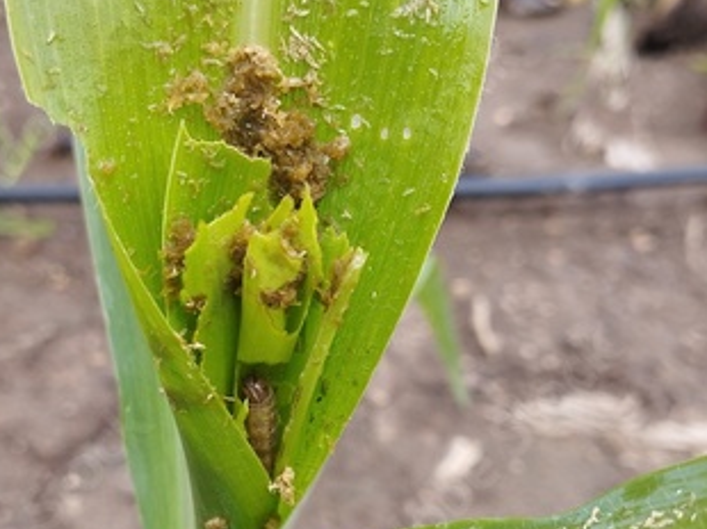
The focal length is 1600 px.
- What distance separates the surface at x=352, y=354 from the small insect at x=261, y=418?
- 1.7 cm
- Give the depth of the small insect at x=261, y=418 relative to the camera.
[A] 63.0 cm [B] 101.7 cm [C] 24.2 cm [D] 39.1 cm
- [C] 24.2 cm
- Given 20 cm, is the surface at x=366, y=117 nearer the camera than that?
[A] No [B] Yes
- [A] No
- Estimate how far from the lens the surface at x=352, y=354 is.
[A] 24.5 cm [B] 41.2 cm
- [A] 24.5 cm
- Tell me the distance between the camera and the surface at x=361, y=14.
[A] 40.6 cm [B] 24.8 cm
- [B] 24.8 cm
